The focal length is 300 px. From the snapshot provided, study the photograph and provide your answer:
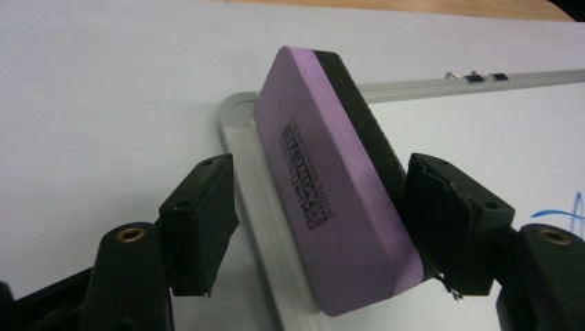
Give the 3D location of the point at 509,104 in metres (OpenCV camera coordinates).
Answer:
(0.183, -0.052, 0.251)

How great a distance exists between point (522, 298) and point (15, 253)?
0.168 meters

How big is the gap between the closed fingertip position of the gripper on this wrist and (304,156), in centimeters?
1.2

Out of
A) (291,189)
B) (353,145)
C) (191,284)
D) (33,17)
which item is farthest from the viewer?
(33,17)

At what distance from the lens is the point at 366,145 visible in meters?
0.100

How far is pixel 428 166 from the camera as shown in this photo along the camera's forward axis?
84 millimetres

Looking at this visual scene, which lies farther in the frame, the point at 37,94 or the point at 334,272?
the point at 37,94

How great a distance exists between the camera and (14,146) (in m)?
0.141

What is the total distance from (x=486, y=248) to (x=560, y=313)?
0.021 meters

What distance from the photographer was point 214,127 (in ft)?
0.573

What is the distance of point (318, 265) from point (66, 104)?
0.512ft

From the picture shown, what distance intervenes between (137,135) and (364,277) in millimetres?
136

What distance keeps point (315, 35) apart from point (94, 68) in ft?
0.534

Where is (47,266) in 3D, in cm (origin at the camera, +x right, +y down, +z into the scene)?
(-9.8, 4.0, 11.9)

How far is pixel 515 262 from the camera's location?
6.3cm

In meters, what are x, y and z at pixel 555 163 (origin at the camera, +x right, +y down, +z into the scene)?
(0.198, -0.002, 0.224)

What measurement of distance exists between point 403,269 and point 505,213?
28mm

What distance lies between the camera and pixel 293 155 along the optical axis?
12.4cm

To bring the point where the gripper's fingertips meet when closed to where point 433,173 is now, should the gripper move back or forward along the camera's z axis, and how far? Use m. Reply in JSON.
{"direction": "back", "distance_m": 0.032}

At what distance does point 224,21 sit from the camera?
23.0 cm

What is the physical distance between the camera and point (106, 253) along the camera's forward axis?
0.054 m

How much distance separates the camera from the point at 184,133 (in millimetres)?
168

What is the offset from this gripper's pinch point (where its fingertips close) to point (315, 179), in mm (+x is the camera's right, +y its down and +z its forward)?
(-1, -2, -6)

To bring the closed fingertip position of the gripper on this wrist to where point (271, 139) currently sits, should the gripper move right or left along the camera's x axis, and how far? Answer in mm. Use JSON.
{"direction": "left", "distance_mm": 20}

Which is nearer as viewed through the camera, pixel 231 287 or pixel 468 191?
pixel 468 191

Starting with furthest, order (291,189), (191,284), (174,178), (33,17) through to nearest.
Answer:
(33,17)
(174,178)
(291,189)
(191,284)

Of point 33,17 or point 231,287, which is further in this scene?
point 33,17
